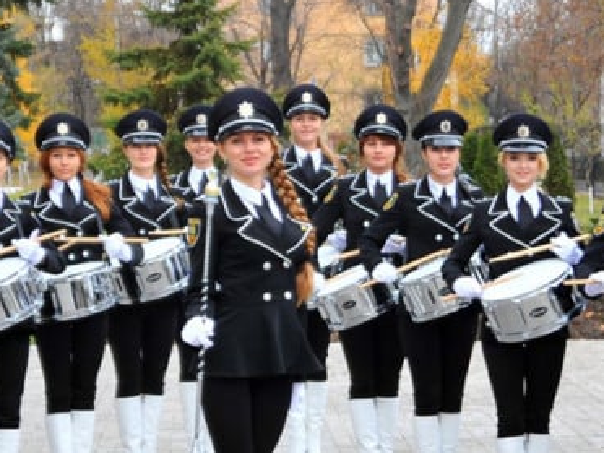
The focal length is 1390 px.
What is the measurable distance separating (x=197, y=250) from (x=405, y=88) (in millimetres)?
16748

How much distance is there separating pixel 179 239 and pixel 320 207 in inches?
39.5

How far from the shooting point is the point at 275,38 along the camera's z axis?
3194 cm

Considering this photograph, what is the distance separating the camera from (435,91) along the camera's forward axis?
2269 centimetres

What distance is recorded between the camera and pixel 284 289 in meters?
6.14

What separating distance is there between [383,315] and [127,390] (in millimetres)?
1714

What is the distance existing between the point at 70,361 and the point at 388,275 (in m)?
1.95

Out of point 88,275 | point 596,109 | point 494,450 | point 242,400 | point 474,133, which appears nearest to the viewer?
point 242,400

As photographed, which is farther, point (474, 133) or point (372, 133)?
point (474, 133)

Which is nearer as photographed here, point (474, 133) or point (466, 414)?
point (466, 414)

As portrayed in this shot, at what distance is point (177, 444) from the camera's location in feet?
34.8

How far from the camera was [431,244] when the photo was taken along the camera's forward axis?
27.3ft

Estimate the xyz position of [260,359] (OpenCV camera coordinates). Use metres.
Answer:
(-0.18, 0.57, 5.97)

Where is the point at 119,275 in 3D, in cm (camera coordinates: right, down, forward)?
(-110, 29, 836)

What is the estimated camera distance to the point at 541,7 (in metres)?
38.5

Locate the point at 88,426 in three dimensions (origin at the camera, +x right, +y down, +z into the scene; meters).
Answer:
(-1.30, 1.22, 8.44)

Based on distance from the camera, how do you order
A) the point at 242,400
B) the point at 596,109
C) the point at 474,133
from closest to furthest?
the point at 242,400 < the point at 474,133 < the point at 596,109

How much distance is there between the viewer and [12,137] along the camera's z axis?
8.15 meters

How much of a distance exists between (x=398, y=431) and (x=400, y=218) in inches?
125

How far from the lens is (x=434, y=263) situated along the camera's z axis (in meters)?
8.00

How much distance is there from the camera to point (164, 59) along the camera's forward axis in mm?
32191

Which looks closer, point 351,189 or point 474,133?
point 351,189

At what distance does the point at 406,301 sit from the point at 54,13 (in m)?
48.0
